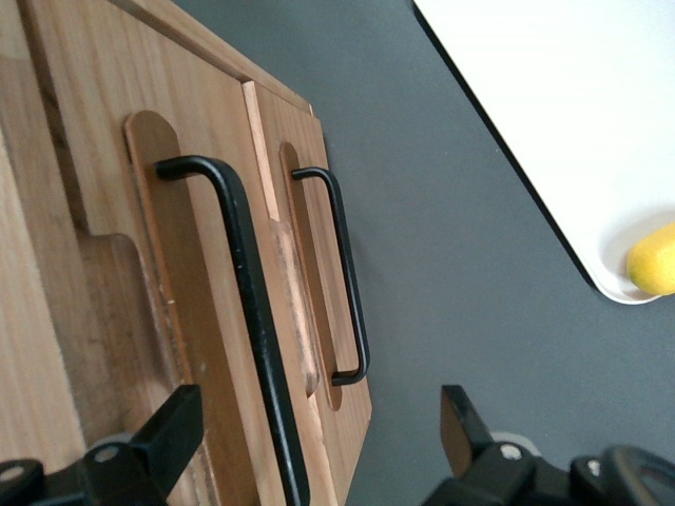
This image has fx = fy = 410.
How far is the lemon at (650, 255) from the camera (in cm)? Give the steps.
True size ~ 4.9 cm
Edges: (650, 235), (650, 293)
Size in the image = 293 - 235 = 58 px
Depth = focal length * true size / size in the image = 410 * 4.9 / 58 = 34.6 cm
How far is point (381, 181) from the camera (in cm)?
41.8
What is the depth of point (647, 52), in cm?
34.5
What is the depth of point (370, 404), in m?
0.447
